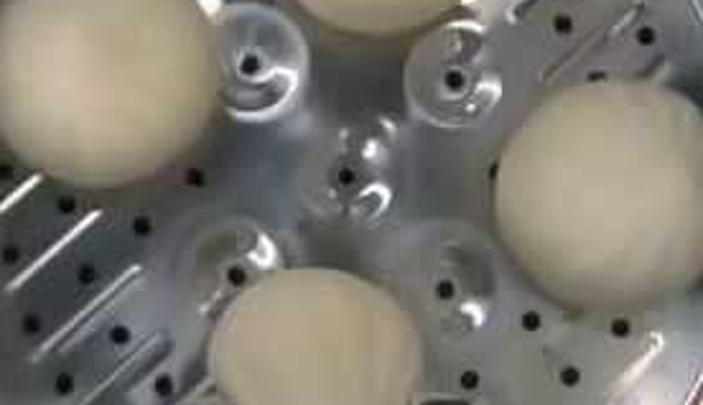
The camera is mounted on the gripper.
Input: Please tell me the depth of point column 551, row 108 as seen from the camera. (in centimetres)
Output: about 26.4 centimetres
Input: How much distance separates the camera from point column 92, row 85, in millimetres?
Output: about 248 millimetres
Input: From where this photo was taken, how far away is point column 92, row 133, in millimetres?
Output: about 253 millimetres
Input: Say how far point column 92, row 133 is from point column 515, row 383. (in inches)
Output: about 6.2 inches
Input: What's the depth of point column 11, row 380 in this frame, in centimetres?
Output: about 27.2 centimetres
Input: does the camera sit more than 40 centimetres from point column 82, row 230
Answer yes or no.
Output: no
